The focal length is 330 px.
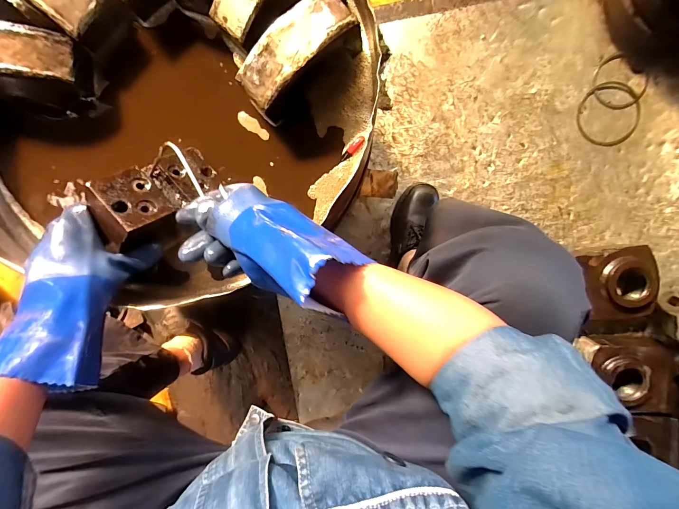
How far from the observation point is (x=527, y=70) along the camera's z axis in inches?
29.06

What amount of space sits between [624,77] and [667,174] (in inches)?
9.29

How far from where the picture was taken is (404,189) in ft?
2.40

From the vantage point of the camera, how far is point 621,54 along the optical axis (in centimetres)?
74.1

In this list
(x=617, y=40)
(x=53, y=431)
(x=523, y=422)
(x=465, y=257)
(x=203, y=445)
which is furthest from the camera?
(x=617, y=40)

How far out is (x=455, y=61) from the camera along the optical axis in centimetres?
73.4

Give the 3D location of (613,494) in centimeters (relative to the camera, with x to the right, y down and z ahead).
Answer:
(12.2, 10.7, 14.8)

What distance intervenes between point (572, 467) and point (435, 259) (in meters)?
0.21

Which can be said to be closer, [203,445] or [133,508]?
[133,508]

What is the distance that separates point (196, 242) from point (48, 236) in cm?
17.2

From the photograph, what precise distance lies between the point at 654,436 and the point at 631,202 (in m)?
0.47

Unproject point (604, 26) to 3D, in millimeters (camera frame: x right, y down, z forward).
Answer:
(585, -504, 733)

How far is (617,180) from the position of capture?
717mm

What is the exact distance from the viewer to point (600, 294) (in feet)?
2.13

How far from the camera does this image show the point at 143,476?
0.39 metres

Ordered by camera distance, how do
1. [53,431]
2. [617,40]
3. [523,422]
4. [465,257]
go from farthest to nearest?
[617,40] → [53,431] → [465,257] → [523,422]

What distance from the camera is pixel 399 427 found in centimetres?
36.1

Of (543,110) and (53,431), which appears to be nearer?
(53,431)

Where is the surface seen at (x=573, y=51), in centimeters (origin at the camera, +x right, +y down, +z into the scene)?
(52.0, -45.1, 73.6)

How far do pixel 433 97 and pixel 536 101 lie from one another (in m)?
0.23

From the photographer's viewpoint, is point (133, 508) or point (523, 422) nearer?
point (523, 422)

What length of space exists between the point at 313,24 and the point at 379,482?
0.44 m

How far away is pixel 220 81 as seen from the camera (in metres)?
0.46
